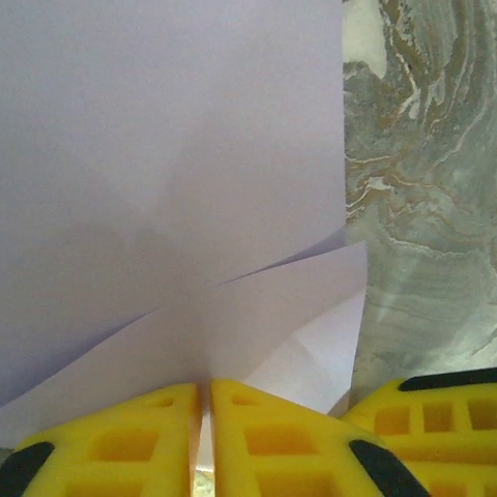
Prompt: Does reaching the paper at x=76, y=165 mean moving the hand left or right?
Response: Left

